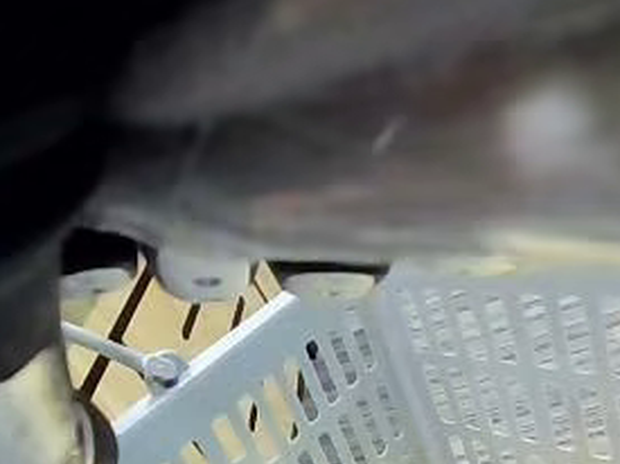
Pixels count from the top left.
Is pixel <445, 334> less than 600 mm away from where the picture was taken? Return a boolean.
true
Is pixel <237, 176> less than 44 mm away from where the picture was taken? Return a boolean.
false
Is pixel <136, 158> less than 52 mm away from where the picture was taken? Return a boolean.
false
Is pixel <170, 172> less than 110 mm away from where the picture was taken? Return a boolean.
true
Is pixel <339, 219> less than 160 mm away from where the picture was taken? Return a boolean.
true
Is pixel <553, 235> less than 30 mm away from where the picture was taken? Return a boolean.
false
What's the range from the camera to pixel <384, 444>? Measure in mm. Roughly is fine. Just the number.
293
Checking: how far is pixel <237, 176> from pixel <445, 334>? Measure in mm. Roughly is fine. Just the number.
222
